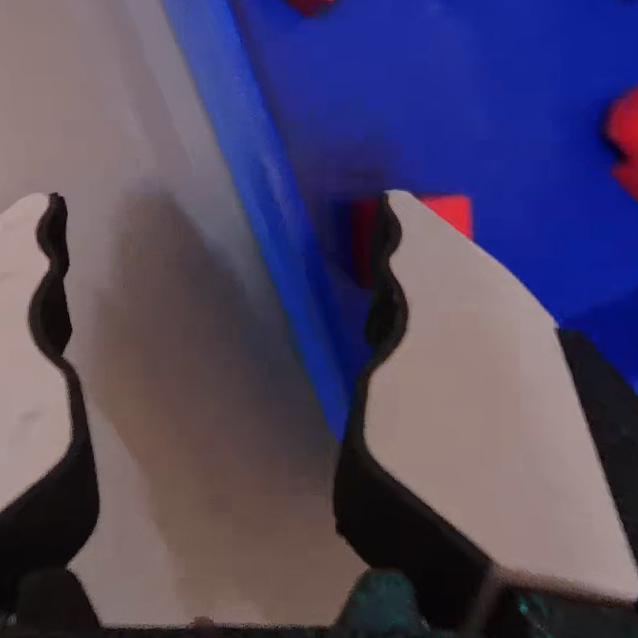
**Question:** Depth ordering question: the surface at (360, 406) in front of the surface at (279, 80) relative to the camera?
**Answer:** yes

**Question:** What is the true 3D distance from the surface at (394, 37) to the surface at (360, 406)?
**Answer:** about 181 millimetres

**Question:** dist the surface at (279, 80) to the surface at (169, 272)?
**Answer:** about 76 millimetres

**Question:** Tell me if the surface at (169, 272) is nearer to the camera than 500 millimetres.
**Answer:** yes

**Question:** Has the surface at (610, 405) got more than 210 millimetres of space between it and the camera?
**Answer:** no

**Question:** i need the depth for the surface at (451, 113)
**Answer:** about 235 millimetres

